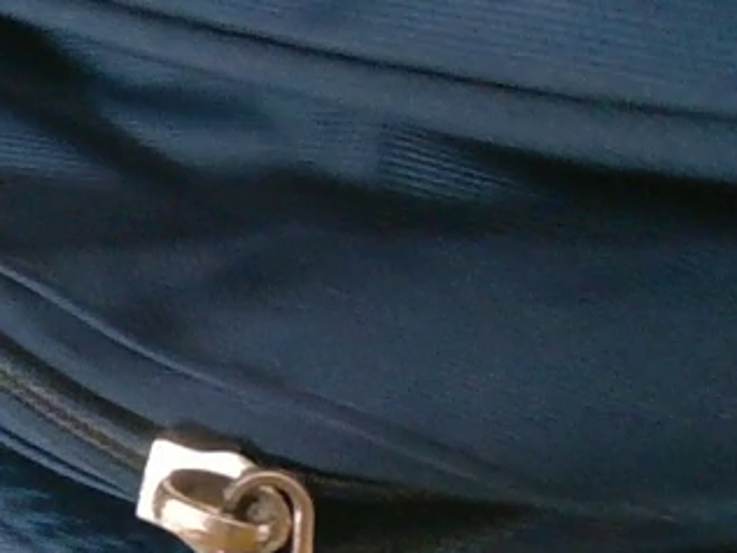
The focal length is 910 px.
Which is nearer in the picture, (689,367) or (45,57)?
(689,367)

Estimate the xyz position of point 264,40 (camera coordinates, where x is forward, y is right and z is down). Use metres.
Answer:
(0.092, -0.011, -0.023)

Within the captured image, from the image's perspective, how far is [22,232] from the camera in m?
0.100

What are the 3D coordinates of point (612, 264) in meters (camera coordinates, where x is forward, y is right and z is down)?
(0.090, 0.023, -0.001)

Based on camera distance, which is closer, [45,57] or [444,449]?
[444,449]

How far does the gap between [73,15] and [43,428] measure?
4.6cm

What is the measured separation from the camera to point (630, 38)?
0.079m

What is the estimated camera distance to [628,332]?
0.287 ft

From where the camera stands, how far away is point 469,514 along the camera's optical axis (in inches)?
3.80

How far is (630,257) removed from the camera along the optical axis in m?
0.091

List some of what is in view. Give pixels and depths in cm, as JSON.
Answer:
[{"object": "silver metal slider", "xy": [227, 495], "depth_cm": 8.5}]

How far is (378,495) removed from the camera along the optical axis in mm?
94

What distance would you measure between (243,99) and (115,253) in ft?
0.073

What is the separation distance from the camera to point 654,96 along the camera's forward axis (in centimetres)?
8.0

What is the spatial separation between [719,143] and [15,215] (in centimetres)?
7.2

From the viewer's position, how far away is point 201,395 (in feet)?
0.302
